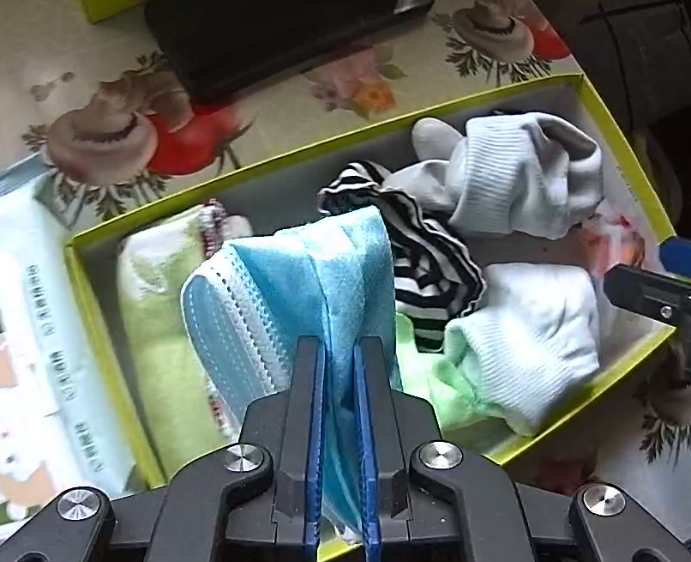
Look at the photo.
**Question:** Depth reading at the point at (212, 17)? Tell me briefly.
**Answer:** The camera is separated from the point at (212, 17) by 25 cm.

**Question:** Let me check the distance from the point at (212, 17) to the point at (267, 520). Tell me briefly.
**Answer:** The Euclidean distance from the point at (212, 17) to the point at (267, 520) measures 26 cm.

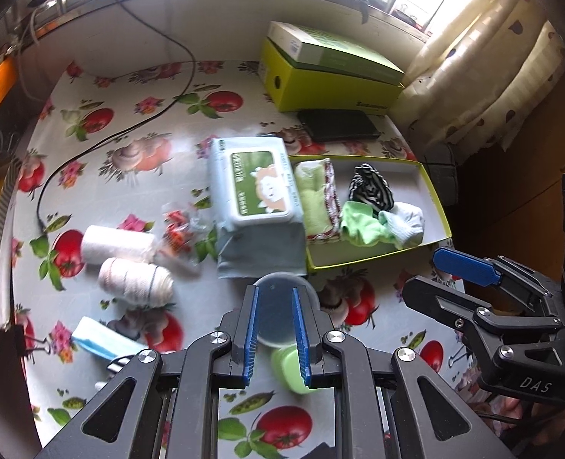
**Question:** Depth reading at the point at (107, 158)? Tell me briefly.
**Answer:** The camera is separated from the point at (107, 158) by 27 cm.

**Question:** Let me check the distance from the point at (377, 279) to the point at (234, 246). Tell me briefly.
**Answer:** The Euclidean distance from the point at (377, 279) to the point at (234, 246) measures 20 cm.

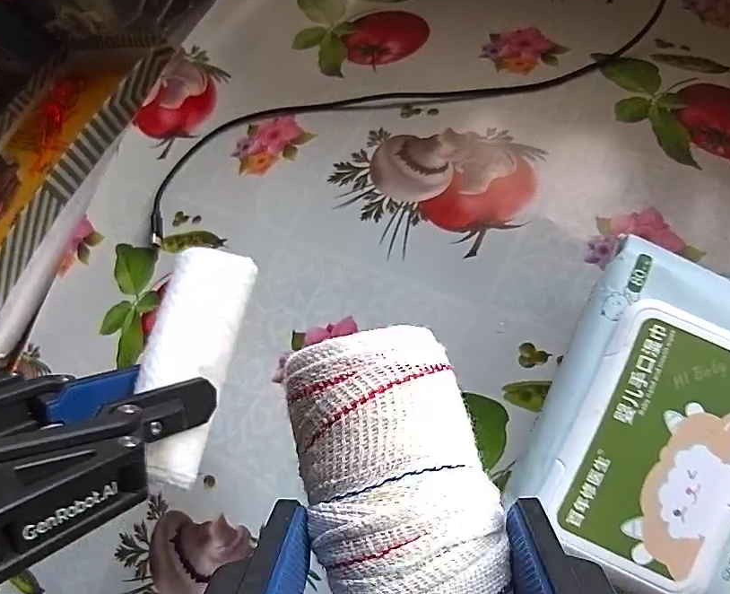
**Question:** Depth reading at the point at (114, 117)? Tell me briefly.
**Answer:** The camera is separated from the point at (114, 117) by 44 cm.

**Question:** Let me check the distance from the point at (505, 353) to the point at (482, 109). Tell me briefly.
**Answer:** The Euclidean distance from the point at (505, 353) to the point at (482, 109) measures 16 cm.

